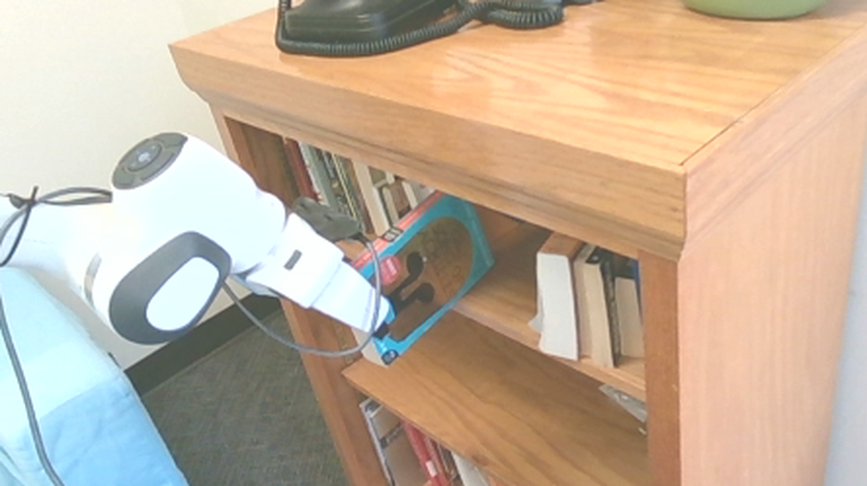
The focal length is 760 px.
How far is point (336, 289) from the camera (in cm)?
71.3
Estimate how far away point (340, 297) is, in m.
0.714
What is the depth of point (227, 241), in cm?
66.9
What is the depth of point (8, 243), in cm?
64.5
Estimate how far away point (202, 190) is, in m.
0.635
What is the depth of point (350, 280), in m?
0.718
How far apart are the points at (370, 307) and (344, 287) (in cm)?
3.6
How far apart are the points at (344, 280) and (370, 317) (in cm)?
4.8
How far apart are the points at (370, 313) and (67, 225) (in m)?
0.281
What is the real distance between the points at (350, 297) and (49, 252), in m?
0.267
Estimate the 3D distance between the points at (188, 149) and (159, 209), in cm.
5.5
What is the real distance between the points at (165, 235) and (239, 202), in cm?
6.7
